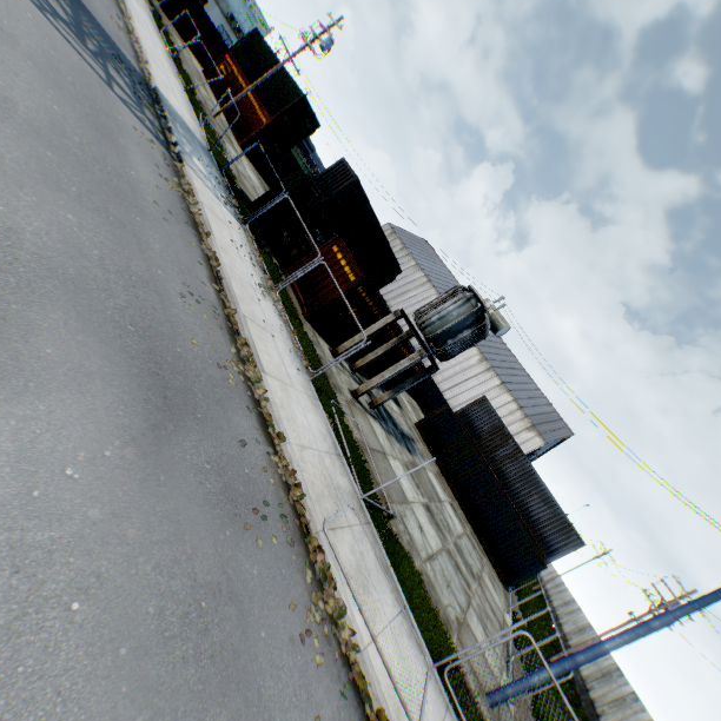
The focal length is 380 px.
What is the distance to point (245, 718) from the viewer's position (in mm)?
3896

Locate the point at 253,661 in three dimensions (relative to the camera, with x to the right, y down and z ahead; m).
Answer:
(-1.22, 3.47, 4.37)

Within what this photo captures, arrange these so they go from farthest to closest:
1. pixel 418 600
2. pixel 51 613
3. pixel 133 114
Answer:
pixel 133 114 → pixel 418 600 → pixel 51 613

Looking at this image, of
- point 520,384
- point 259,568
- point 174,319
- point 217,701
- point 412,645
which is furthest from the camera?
point 520,384

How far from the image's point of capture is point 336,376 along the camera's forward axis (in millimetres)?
14979

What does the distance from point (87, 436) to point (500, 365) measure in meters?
60.2

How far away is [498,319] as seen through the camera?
56.3ft

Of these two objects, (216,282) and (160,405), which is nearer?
(160,405)

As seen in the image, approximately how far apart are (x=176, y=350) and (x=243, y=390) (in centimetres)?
172

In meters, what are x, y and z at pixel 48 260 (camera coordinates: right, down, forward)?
(-4.08, -1.31, 5.01)

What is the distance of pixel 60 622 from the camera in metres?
2.99

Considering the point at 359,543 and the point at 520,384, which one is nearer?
the point at 359,543

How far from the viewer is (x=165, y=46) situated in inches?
932

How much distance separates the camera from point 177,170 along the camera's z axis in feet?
39.7

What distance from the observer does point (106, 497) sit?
12.8 feet

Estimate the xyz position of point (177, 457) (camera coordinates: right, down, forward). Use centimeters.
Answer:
(-245, 130, 509)

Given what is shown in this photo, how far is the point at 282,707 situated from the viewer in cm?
436

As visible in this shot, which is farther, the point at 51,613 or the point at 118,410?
the point at 118,410

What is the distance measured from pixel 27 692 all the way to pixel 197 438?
3.25 metres

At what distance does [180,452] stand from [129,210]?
550cm

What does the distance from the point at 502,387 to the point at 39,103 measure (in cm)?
5544

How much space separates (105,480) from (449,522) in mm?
18461

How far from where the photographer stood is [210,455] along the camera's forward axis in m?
5.73
